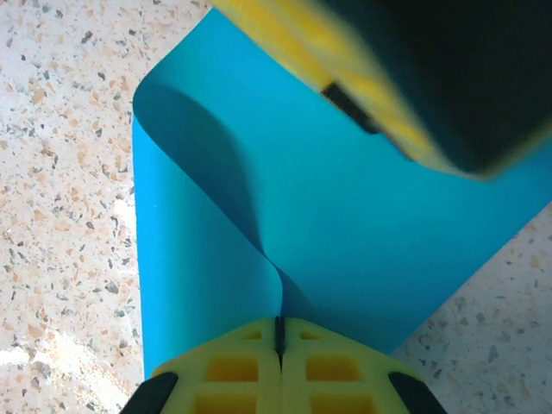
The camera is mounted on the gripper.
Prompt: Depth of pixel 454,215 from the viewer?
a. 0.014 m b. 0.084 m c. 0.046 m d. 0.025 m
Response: b.

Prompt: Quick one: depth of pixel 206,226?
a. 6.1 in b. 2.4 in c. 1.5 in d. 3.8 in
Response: d.

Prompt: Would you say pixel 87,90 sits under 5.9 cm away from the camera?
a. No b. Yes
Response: a.

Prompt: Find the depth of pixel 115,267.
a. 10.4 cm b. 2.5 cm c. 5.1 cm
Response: a.

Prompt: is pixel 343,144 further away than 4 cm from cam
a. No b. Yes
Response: b.

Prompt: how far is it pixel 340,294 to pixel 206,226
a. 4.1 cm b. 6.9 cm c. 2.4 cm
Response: a.

